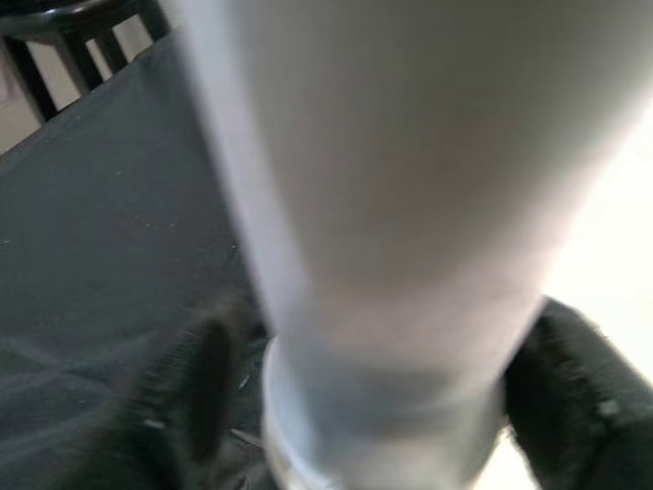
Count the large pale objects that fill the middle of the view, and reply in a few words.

Just one

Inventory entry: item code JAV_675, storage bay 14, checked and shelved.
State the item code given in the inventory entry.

JAV_675

Please report the distance between the lens and the leg @ 388,205.

45 millimeters

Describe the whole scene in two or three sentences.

A large, blurry, whitish-grey object that narrows toward the bottom fills the middle of the view, with dark gripper parts on either side of it. Behind it on the left is a dark, fabric-like surface with small specks on it, and dark slatted or legged furniture shows in the top left corner. The right side is washed out by bright light.

How far away from the viewer does the spot @ 377,450 sit?

67 millimeters

what is distance of the spot at pixel 147,111 to the camera

303 millimeters

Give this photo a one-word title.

Closeup

Distance from camera to the spot at pixel 409,442 minus distance to the spot at pixel 534,186: what is it?

23 millimeters

